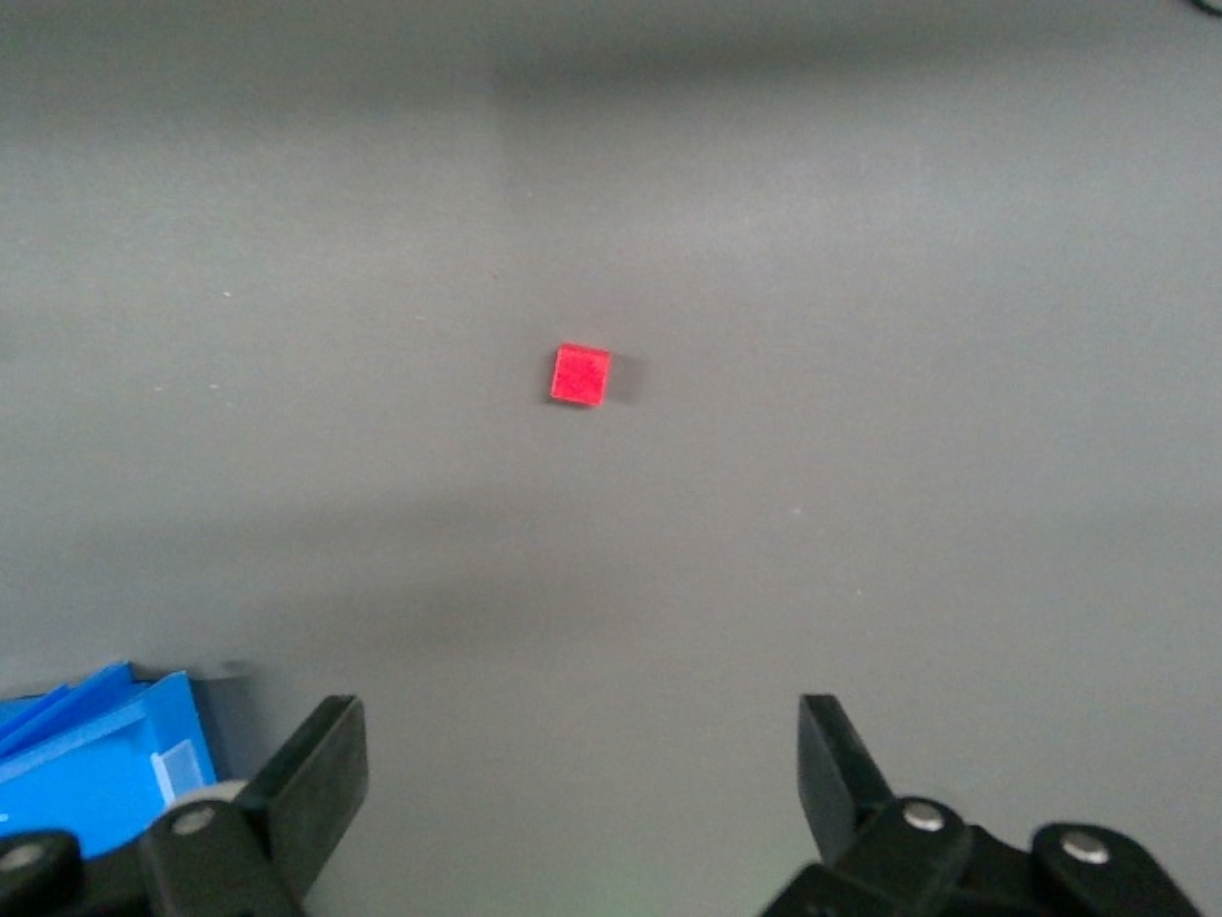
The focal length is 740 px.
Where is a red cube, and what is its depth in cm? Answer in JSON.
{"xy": [583, 367], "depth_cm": 53.7}
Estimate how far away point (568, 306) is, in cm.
53.9
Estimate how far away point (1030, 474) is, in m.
0.567
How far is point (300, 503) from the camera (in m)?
0.571
